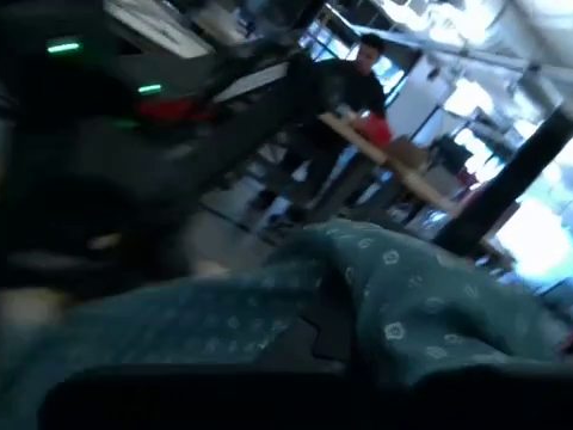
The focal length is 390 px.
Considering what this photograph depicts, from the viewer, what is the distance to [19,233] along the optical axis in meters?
0.21

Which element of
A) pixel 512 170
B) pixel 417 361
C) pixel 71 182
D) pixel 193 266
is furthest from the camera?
pixel 512 170

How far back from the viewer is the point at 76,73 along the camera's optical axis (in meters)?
0.23

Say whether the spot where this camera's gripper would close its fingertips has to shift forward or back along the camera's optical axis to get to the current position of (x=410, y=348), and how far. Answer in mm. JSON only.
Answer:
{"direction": "back", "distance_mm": 46}

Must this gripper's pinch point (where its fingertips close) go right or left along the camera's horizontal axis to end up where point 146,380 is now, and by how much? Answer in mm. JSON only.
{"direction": "left", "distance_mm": 31}

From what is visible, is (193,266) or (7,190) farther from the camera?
(193,266)

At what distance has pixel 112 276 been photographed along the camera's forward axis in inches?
9.76

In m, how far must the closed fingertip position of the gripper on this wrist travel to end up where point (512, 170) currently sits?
1.57

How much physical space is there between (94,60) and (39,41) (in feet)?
0.09

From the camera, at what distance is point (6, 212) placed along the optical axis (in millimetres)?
205

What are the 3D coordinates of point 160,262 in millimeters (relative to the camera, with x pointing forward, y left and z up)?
(257, 81, -31)

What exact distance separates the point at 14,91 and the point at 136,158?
7.9cm

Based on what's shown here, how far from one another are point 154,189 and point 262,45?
232mm

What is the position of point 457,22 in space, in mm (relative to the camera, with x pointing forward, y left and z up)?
(3974, -1826, 2055)

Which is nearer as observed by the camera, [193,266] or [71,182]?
[71,182]

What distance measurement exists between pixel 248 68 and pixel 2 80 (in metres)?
0.20

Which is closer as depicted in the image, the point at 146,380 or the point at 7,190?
the point at 146,380

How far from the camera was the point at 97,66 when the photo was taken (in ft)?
0.78

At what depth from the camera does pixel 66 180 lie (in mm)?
201

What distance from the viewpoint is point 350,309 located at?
7.9 centimetres

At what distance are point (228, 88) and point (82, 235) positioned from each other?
19.8 centimetres

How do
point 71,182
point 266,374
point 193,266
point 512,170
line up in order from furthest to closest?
1. point 512,170
2. point 193,266
3. point 71,182
4. point 266,374

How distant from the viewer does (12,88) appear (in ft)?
0.74

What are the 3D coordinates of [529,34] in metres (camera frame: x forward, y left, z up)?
(3.777, -2.500, 1.863)

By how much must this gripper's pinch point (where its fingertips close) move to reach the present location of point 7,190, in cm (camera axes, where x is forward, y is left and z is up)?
(10.0, 16.2, 3.2)

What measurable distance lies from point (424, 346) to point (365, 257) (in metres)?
0.03

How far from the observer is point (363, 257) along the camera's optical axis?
3.66 inches
